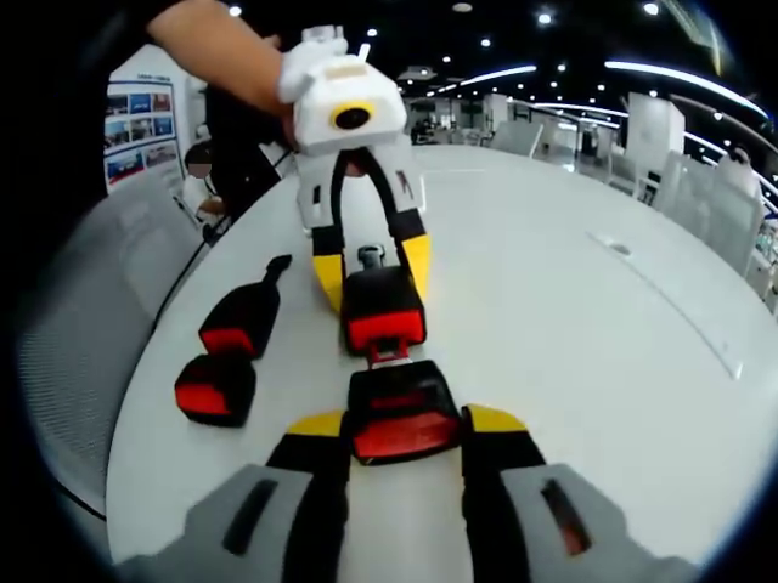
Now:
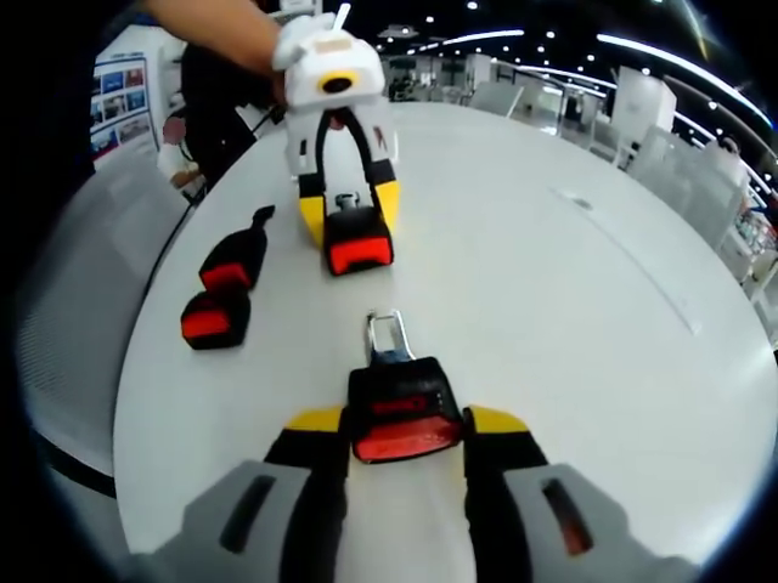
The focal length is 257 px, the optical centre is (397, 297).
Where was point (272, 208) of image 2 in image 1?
[289, 258]
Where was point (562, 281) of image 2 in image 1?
[611, 348]
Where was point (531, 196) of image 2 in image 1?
[569, 245]
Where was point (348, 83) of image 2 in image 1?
[365, 116]
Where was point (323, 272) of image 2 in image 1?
[341, 347]
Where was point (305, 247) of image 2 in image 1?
[322, 311]
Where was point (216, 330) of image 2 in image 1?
[213, 410]
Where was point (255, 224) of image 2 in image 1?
[269, 276]
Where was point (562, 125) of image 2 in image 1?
[579, 161]
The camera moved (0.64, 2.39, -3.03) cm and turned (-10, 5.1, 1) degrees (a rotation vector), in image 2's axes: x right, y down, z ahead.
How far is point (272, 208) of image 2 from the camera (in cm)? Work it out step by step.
Same point in image 1: (289, 258)
Lens distortion: too large to triangulate
Depth by eye ≈ 27.9 cm
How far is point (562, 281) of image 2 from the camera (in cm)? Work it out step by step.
Same point in image 1: (611, 348)
Lens distortion: too large to triangulate
Depth by eye ≈ 19.2 cm
